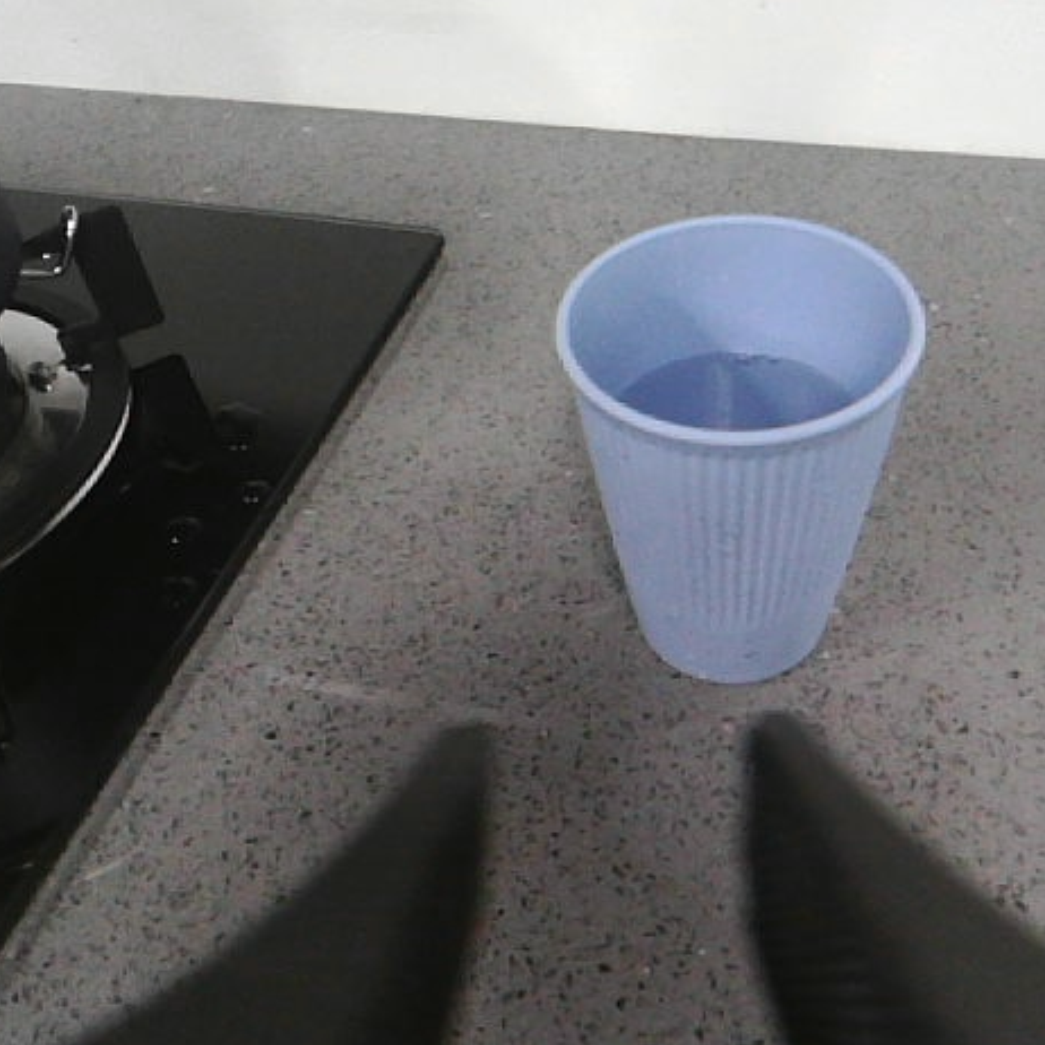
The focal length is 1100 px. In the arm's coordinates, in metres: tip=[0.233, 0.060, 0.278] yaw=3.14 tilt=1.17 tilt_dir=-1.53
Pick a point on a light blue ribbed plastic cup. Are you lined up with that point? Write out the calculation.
Light blue ribbed plastic cup: pixel (740, 444)
Going straight down, the gripper lands: below the image
Gap right in the image ≈ 0.020 m
Gap up in the image ≈ 0.103 m
Image right, in the arm's axes = (cos(yaw), sin(yaw)) = (cos(3.14), sin(3.14)) = (-1.000, 0.002)
Image up, in the arm's axes = (-sin(yaw), cos(yaw)) = (-0.002, -1.000)
Move = gap right · image right + gap up · image up = 0.020 · (-1.000, 0.002) + 0.103 · (-0.002, -1.000) = (-0.020, -0.103) m
Goal = tip + move = (0.233, 0.060) + (-0.020, -0.103) = (0.213, -0.043) m
Length of the move = √((-0.020)² + (-0.103)²) = 0.105 m
Lined up (within 0.02 m)? 0.105 ≥ 0.02, so no
